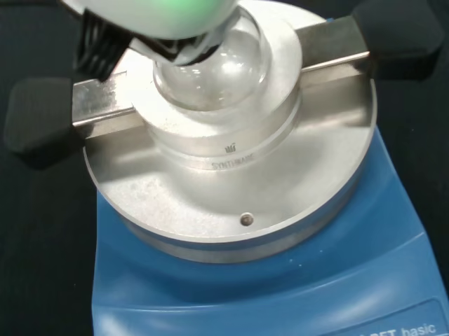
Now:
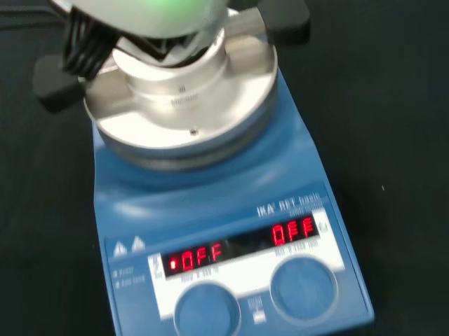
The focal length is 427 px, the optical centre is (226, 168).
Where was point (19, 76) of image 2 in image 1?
[9, 78]
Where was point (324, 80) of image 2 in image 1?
[414, 109]
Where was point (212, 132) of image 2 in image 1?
[274, 223]
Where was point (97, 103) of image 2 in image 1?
[103, 152]
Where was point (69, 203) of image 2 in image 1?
[64, 268]
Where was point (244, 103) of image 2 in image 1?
[325, 175]
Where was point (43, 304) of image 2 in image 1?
out of view
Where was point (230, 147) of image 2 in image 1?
[298, 237]
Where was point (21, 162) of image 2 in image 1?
[5, 202]
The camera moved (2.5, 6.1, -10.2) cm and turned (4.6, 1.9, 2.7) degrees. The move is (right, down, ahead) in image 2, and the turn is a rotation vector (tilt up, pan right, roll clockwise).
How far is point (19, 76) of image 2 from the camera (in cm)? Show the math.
Same point in image 1: (9, 78)
Lens distortion: small
With the camera's turn undone = (9, 78) rotated by (-4.6, -1.9, -2.7) degrees = (-9, 123)
Disparity in y = 123 − 76 = 47 px
Pixels from centre = 123 − 168 = -45 px
Depth = (focal length × move down − pixels from centre × move ahead) / disparity = (427 × 6.1 − (-45) × (-10.2)) / 47 = (2604.7 − 459) / 47 = 2145.7 / 47 = 45.7 cm
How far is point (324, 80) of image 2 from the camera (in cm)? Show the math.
Same point in image 1: (414, 109)
Lens distortion: small
With the camera's turn undone = (414, 109) rotated by (-4.6, -1.9, -2.7) degrees = (394, 136)
Disparity in x = 394 − 324 = 70 px
Pixels from centre = 394 − 226 = 168 px
Depth = (focal length × move right − pixels from centre × move ahead) / disparity = (427 × 2.5 − 168 × (-10.2)) / 70 = (1067.5 − (-1713.6)) / 70 = 2781.1 / 70 = 39.7 cm
